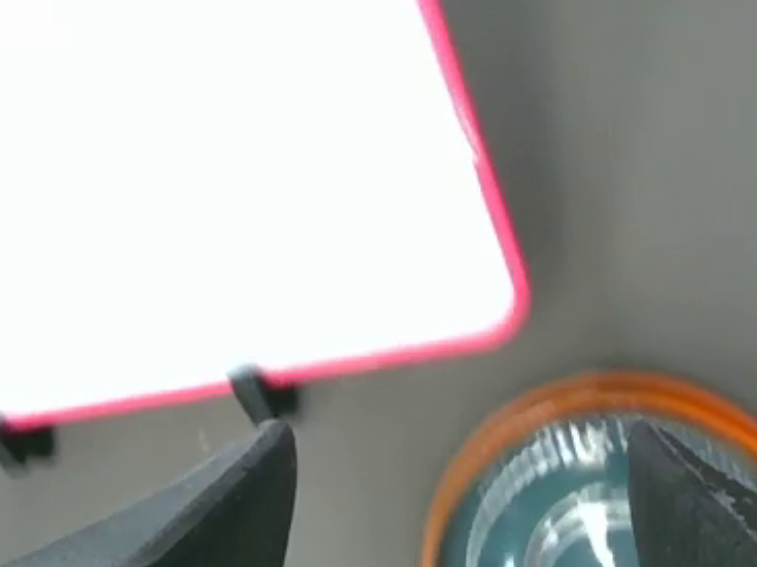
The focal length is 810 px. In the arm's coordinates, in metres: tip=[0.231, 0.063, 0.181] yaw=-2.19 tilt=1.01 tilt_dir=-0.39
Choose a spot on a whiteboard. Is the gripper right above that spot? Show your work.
Whiteboard: at (153, 143)
Going straight down, the gripper lands at: (609, 425)
Error right in the image ≈ -0.149 m
Error up in the image ≈ 0.099 m
Image right, in the arm's axes = (cos(yaw), sin(yaw)) = (cos(-2.19), sin(-2.19)) = (-0.580, -0.814)
Image up, in the arm's axes = (-sin(yaw), cos(yaw)) = (0.814, -0.580)
Move = error right · image right + error up · image up = -0.149 · (-0.580, -0.814) + 0.099 · (0.814, -0.580) = (0.167, 0.064) m
New position = tip + move = (0.231, 0.063) + (0.167, 0.064) = (0.398, 0.127) m
Length of the move = √(0.167² + 0.064²) = 0.179 m
Lined up (within 0.02 m)? 0.179 ≥ 0.02, so no
